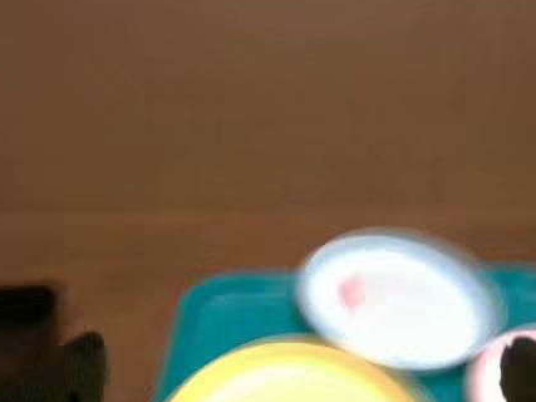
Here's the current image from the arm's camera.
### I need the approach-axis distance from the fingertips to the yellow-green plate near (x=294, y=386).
15.4 cm

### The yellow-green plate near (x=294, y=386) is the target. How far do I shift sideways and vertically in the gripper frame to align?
left: 0.8 cm / down: 19.0 cm

